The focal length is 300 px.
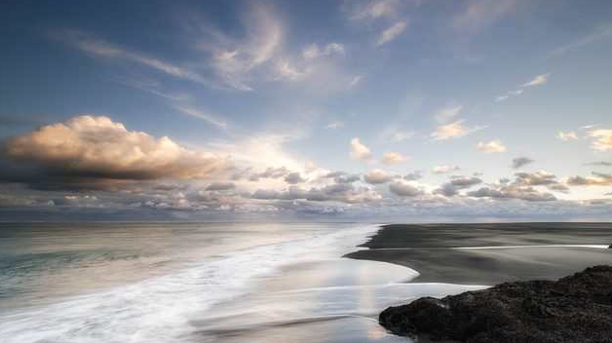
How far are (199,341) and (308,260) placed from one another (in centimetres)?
1110

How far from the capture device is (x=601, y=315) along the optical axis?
3.81 m

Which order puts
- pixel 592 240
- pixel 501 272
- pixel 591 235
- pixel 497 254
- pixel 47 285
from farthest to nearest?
pixel 591 235 → pixel 592 240 → pixel 497 254 → pixel 47 285 → pixel 501 272

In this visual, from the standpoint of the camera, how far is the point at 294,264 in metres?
14.9

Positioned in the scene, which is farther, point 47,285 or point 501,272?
point 47,285

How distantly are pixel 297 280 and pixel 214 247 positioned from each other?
18688 millimetres

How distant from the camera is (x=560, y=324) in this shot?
12.2 ft

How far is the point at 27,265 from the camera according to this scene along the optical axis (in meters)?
17.3

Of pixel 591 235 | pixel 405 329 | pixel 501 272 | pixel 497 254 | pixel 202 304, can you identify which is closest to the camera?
pixel 405 329

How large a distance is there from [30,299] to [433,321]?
40.0ft

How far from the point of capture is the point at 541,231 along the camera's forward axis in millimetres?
44820

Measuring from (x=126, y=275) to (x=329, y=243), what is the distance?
1867cm

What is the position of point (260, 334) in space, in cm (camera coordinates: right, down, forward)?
(-79, 286, 533)

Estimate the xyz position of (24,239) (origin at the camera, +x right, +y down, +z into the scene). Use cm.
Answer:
(-3725, 907, 4103)

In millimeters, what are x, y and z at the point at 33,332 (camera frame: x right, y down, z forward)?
(-5829, 3471, 6621)

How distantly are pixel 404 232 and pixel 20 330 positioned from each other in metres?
43.7

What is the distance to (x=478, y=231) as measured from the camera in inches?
1840

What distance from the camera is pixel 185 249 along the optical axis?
25.0 m

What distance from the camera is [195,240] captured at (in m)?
36.6

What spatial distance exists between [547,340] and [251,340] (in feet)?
13.5

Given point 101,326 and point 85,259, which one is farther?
point 85,259

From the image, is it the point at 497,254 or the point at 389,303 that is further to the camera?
the point at 497,254

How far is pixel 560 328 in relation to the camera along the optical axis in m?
3.66
